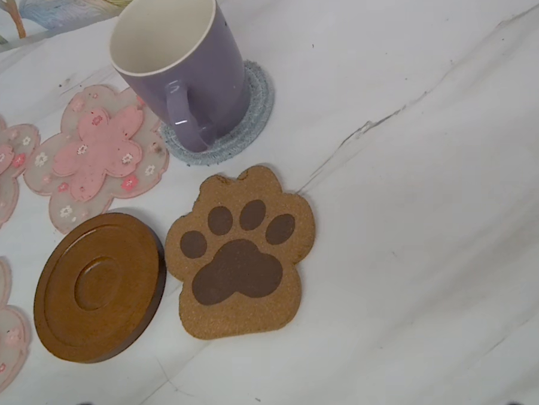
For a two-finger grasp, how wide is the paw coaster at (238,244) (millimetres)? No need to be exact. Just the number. 113
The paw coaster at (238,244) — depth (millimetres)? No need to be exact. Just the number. 297
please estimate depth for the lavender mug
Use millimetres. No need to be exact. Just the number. 321
